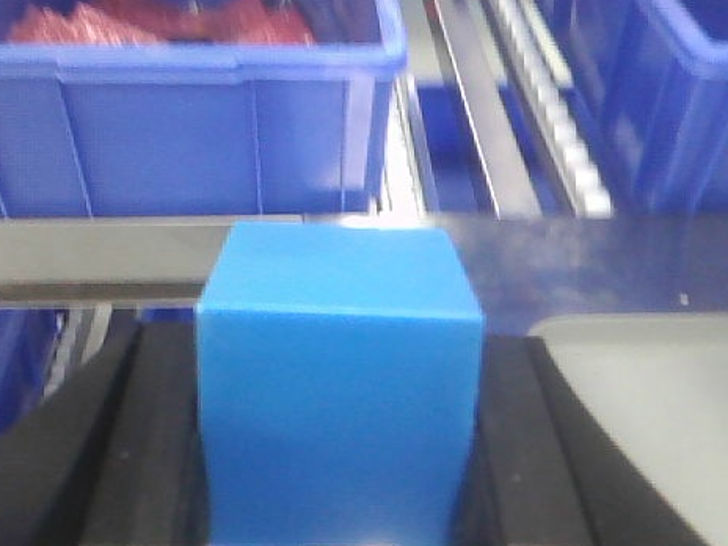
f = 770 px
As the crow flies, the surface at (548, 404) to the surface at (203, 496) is 4.6cm.
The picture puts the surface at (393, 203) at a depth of 68.0cm.
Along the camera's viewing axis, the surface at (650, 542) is 8.2cm out.
